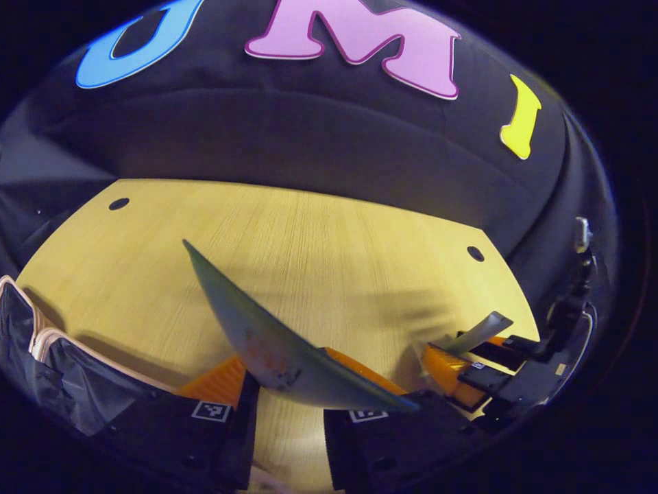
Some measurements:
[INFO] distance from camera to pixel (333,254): 344 mm.
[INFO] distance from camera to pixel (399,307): 289 mm.
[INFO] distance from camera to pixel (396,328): 259 mm.
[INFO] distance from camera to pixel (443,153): 366 mm.
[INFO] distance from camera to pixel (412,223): 472 mm.
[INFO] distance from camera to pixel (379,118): 319 mm.
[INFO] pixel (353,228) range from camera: 409 mm.
